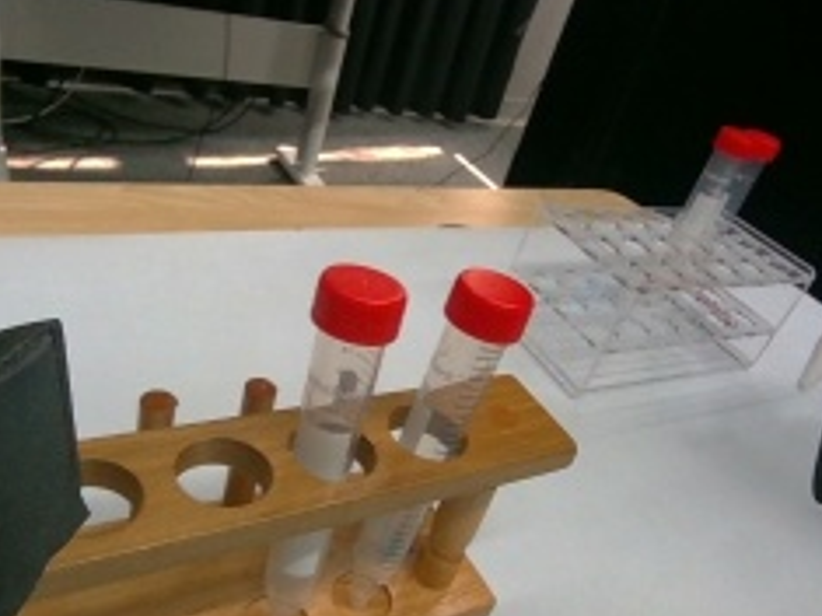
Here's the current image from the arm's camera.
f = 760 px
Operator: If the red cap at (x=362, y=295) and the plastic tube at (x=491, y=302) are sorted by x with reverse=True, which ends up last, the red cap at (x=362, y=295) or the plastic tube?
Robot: the red cap
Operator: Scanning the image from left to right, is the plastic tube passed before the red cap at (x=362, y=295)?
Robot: no
